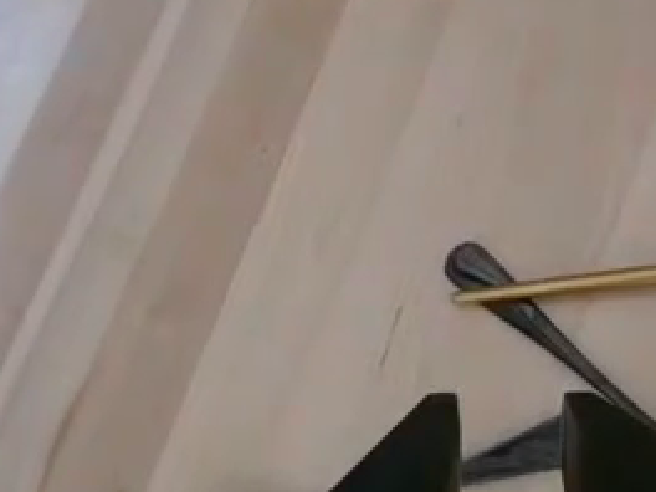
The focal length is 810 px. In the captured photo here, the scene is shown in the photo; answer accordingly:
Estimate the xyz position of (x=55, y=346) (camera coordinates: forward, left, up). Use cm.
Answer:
(36.6, 11.7, -4.4)

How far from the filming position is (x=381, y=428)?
29.4 centimetres

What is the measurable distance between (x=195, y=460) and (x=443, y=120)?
0.547 ft

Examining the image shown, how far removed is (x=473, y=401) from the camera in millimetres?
283

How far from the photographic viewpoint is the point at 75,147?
39.6 cm

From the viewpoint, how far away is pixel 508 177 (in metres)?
0.303

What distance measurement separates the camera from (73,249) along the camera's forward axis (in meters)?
0.379

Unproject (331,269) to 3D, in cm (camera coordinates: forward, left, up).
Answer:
(32.2, -0.3, -1.0)

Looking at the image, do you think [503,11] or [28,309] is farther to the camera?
[28,309]

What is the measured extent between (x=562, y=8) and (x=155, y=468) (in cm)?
24.5

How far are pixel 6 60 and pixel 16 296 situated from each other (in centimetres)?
12.8

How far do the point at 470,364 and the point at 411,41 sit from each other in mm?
139

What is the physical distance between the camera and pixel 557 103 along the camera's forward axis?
0.997ft

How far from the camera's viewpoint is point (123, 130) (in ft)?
1.273

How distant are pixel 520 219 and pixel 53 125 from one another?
23.5cm

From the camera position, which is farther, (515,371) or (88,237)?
(88,237)

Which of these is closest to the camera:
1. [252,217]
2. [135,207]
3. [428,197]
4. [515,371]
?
[515,371]

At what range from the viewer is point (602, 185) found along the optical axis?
0.287 metres

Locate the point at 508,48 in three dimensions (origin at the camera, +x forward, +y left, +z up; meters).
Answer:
(0.319, -0.073, 0.079)

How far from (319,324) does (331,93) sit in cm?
10.0

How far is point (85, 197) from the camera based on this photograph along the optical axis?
38.5cm

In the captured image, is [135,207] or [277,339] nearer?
[277,339]

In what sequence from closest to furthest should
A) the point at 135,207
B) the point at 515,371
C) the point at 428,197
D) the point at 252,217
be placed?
the point at 515,371 → the point at 428,197 → the point at 252,217 → the point at 135,207
